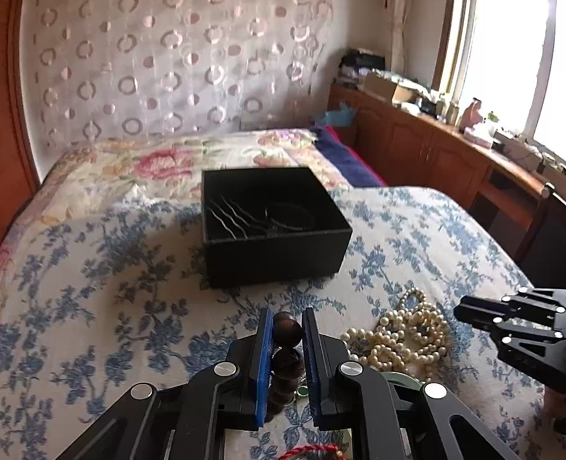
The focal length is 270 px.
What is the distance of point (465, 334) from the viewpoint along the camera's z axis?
217mm

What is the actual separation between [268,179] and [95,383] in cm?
27.8

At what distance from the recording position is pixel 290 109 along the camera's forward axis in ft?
6.839

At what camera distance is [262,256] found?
0.746 ft

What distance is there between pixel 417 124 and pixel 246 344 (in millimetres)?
1665

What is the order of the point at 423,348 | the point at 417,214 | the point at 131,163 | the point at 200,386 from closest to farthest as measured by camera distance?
the point at 200,386, the point at 423,348, the point at 417,214, the point at 131,163

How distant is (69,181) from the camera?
2.764 feet

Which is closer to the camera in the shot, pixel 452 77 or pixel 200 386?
pixel 200 386

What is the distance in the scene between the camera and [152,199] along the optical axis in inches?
33.18

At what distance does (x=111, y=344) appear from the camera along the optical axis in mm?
179

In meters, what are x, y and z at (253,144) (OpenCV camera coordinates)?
(-0.145, -0.421, 1.288)

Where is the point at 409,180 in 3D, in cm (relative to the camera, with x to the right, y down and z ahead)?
(77.3, -31.1, 153.6)

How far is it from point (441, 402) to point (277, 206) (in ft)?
0.959

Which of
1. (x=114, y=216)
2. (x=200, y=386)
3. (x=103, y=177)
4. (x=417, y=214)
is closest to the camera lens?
(x=200, y=386)

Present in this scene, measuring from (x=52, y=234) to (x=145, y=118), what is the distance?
1835 mm

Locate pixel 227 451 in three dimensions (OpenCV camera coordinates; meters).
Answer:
(-0.037, 0.143, 0.132)

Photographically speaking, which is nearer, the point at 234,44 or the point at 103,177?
the point at 103,177

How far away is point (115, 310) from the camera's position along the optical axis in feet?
0.677

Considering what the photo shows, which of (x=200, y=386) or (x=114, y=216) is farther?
(x=114, y=216)

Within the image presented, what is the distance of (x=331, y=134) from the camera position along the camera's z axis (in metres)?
1.453

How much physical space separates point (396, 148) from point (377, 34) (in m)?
1.185

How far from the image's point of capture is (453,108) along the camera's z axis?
4.488 feet

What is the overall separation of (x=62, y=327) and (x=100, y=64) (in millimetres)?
2028
